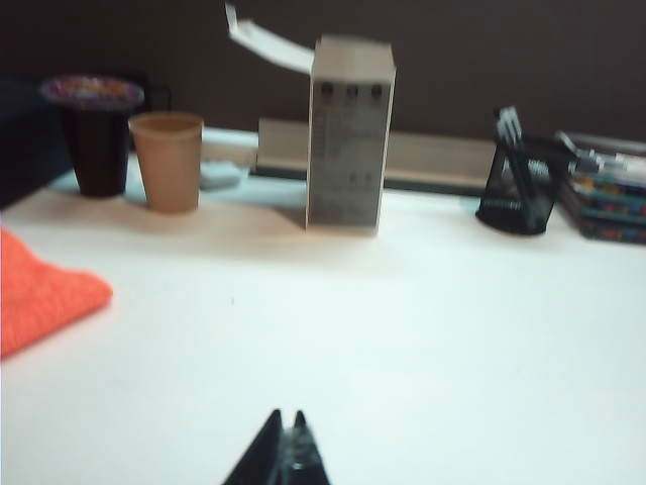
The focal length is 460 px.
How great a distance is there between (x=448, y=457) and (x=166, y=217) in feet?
1.20

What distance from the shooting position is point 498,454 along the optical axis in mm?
273

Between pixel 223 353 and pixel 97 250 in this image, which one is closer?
pixel 223 353

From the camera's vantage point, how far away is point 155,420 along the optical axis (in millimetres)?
270

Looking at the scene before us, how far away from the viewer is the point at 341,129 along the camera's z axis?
44.0 centimetres

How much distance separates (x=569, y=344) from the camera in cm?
37.0

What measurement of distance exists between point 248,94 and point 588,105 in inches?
19.81

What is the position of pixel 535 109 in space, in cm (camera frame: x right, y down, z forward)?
(30.2, -19.9, 68.3)

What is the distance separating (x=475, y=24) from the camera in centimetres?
62.7

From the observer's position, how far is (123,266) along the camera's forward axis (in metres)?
0.41

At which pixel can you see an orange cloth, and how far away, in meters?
[39,298], 0.325 meters

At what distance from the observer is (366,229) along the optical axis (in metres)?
0.50

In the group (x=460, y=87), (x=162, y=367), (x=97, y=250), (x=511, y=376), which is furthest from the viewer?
(x=460, y=87)

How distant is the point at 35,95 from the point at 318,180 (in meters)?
0.34

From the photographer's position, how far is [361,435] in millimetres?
275

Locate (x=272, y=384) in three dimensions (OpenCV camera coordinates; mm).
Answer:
(-39, 93, 303)

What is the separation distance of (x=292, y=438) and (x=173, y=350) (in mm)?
258

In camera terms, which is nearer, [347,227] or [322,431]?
[322,431]
